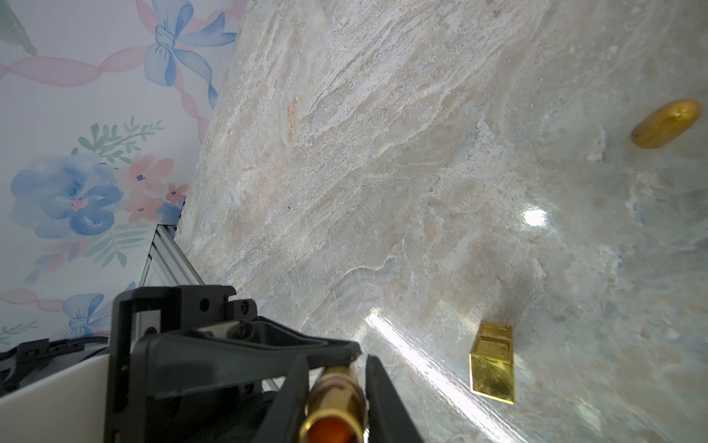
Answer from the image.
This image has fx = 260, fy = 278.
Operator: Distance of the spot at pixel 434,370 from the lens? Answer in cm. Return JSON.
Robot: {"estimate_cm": 24.4}
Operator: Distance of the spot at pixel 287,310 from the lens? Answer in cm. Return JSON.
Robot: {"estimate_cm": 34.0}
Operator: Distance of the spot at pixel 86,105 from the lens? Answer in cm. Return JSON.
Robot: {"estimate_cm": 37.0}
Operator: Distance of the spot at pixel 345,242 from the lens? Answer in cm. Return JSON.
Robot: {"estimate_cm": 30.1}
